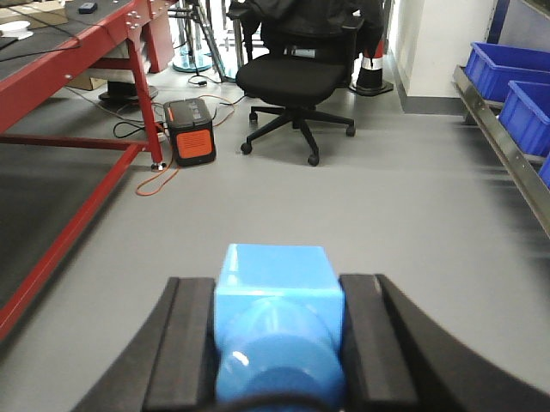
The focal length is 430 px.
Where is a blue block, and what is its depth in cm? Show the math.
Location: (278, 295)
Opposite edges: (214, 325), (341, 325)
Size in pixels = 341 - 214 = 127 px
Real size: about 2.9 cm
Distance = focal length * real size / size in pixels = 430 * 2.9 / 127 = 9.8 cm
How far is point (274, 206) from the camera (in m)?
1.903
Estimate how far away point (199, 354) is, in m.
0.083
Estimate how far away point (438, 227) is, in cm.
175.9
